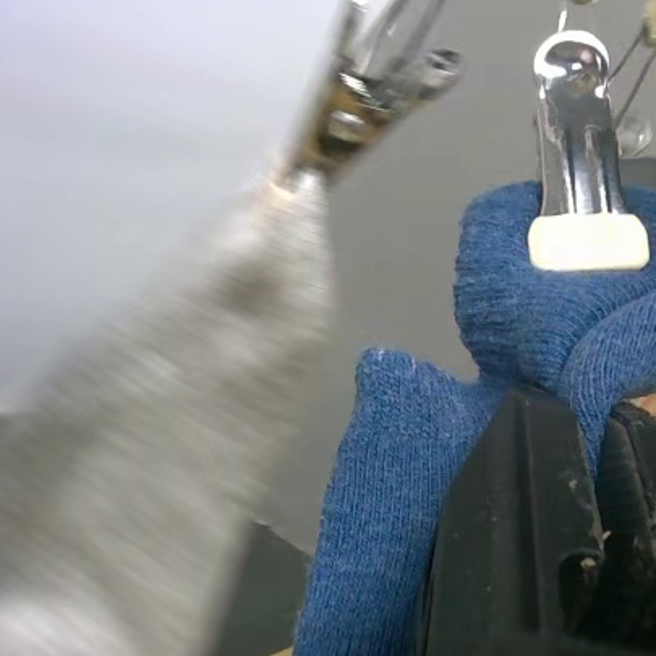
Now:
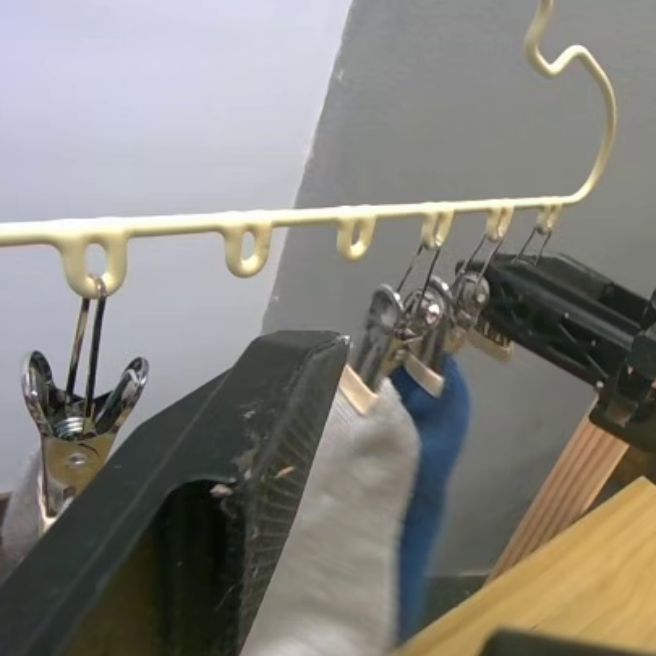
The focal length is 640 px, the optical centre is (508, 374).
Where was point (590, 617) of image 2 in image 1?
hidden
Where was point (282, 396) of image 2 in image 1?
on the gripper
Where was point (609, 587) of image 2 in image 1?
hidden
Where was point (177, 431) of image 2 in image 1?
on the gripper
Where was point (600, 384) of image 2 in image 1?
moved
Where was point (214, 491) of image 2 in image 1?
on the gripper
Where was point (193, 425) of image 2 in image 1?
on the gripper
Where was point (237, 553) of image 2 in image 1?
on the gripper
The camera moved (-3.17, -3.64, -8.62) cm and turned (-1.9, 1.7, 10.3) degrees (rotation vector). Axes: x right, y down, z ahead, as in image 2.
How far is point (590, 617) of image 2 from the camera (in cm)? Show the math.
Match in image 1: hidden, so can't triangulate
Depth by eye ≈ 43.5 cm
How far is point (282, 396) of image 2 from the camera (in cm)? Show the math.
Match in image 1: it moves with the camera, so can't triangulate
Depth by eye ≈ 7.2 cm
